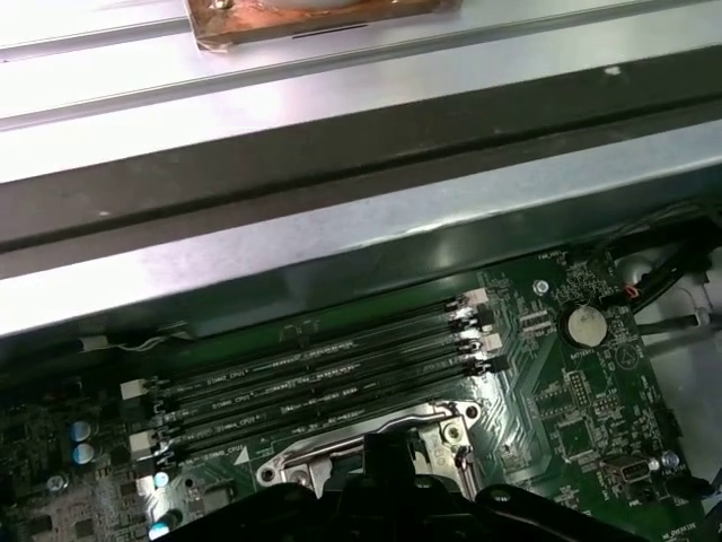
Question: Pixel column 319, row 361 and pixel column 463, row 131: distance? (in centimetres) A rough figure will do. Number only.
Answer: 15

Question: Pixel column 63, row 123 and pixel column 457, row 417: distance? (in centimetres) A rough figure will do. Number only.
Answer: 25

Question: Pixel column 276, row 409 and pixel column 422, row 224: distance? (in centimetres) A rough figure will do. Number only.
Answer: 16

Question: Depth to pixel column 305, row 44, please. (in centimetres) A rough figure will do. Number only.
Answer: 25

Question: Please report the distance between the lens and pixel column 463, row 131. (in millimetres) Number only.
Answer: 63

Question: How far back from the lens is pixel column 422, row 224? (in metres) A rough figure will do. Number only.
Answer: 0.06

